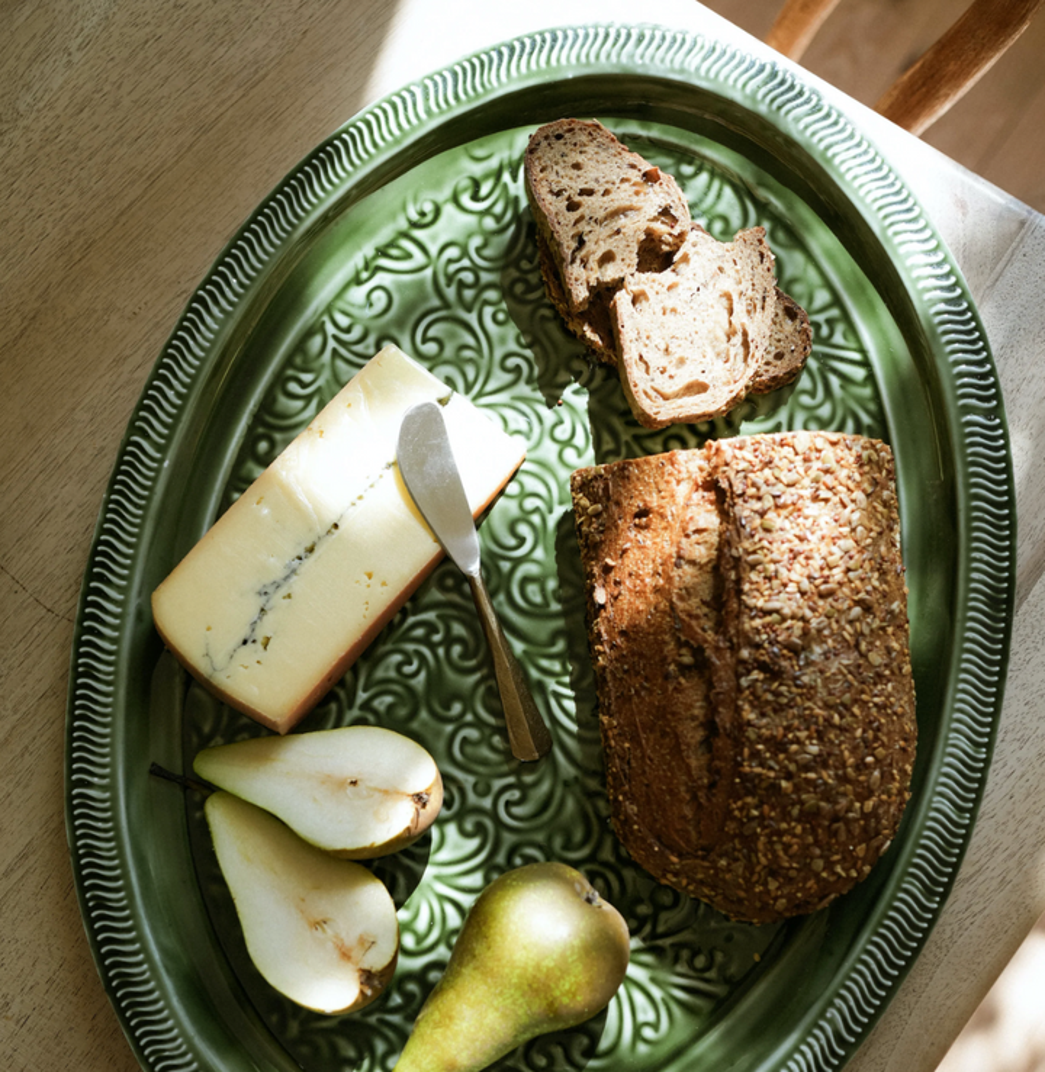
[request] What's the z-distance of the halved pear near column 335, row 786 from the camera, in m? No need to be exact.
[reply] 0.51m from the camera.
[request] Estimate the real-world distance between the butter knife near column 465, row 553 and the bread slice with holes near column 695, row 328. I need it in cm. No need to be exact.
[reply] They're about 13cm apart.
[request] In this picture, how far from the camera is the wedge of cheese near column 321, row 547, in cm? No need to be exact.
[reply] 53cm.
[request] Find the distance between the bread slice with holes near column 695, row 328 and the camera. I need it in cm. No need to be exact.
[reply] Depth: 54cm.
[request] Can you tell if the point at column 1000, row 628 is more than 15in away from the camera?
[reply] Yes
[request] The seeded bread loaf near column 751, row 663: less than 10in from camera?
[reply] No
